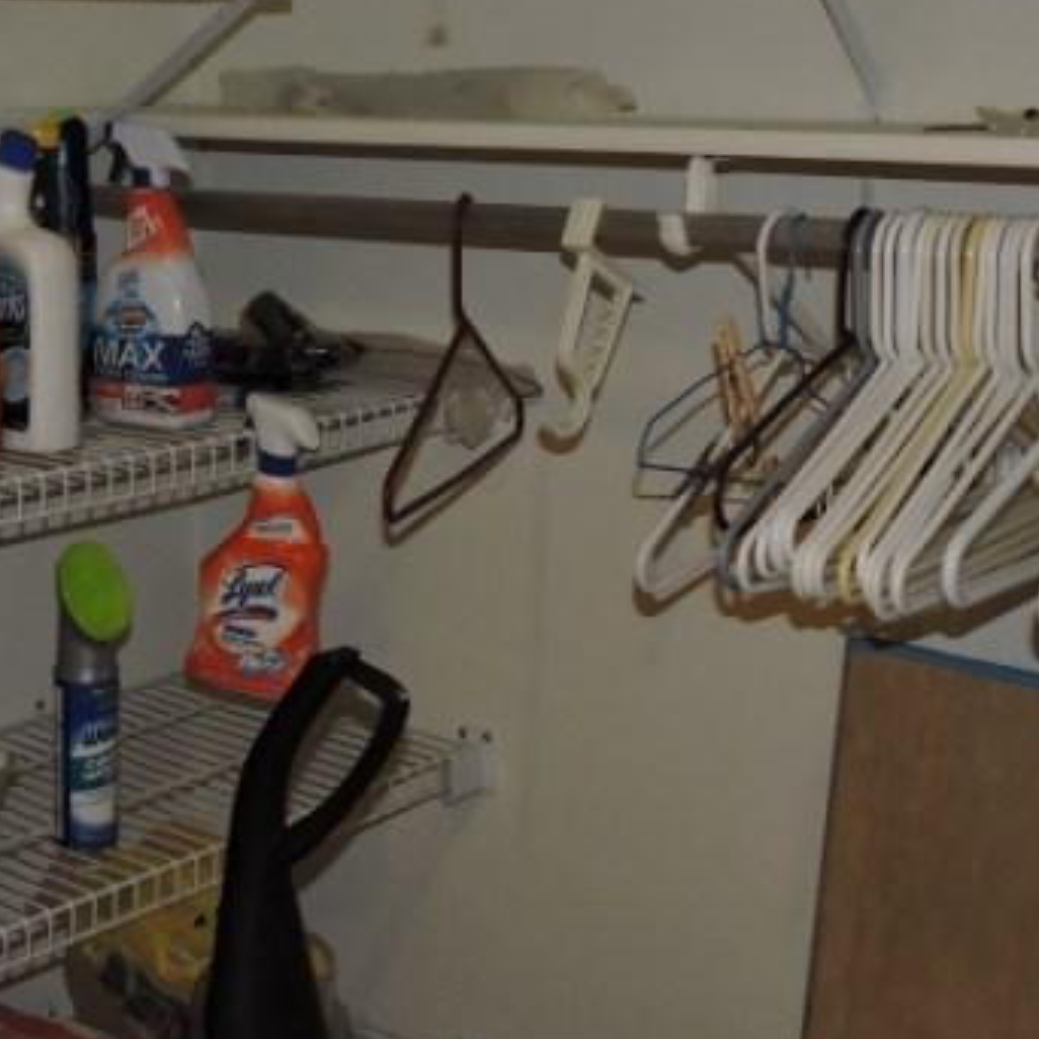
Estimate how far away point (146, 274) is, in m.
1.974
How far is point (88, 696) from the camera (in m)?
1.954
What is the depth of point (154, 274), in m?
1.974
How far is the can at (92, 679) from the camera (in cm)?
198.2
